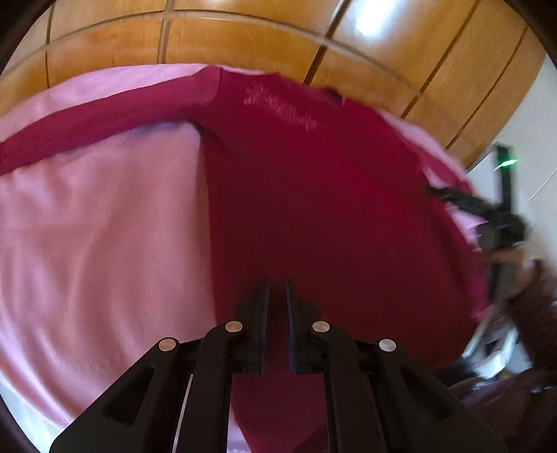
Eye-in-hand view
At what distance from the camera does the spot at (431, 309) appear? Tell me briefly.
About 16cm.

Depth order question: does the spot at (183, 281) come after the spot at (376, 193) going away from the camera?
no

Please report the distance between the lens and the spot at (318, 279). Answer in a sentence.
The camera is 14cm from the spot at (318, 279).

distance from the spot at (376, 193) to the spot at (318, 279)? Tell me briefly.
Just about 13cm.

